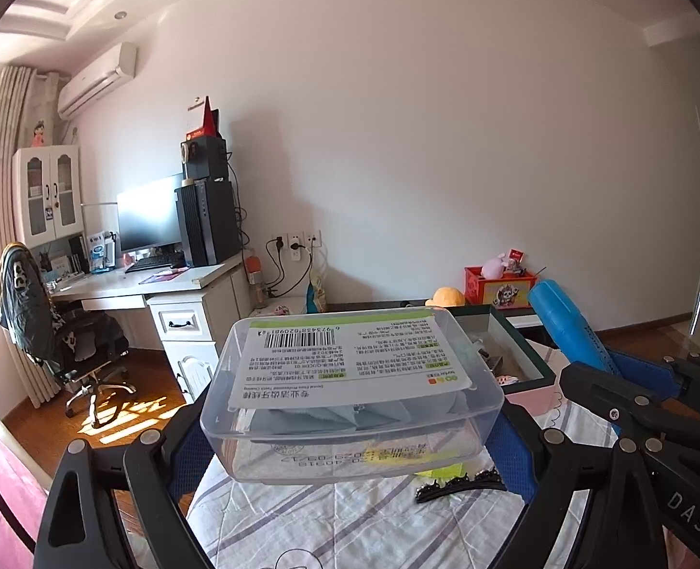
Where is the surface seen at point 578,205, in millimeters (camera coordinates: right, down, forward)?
(1327, -467, 1306)

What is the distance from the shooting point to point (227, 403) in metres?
0.078

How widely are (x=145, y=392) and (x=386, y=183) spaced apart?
6.038 ft

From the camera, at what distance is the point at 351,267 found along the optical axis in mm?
1502

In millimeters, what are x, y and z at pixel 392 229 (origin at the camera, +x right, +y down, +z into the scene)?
(207, -269, 1435)

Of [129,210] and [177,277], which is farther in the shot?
[129,210]

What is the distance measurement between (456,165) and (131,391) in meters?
2.212

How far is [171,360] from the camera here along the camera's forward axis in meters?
1.113

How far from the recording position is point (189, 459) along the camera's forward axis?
67 millimetres

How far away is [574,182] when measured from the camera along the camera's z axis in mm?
1272

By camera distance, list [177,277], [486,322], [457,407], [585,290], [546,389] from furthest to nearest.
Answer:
1. [585,290]
2. [177,277]
3. [486,322]
4. [546,389]
5. [457,407]

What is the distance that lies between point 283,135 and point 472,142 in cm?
94.8

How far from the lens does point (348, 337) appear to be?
100 millimetres

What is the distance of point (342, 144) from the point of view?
1332mm

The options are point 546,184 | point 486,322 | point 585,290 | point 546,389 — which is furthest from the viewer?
point 585,290

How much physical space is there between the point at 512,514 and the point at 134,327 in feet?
7.719

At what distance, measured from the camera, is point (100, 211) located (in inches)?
59.17

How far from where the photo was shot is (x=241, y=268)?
1348 millimetres

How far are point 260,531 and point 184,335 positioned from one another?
3.471ft

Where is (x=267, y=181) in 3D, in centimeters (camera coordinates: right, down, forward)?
(-41.7, -52.4, 139.9)

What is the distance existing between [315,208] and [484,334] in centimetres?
111.8

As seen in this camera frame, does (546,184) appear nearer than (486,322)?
No

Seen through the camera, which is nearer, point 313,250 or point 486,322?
point 486,322
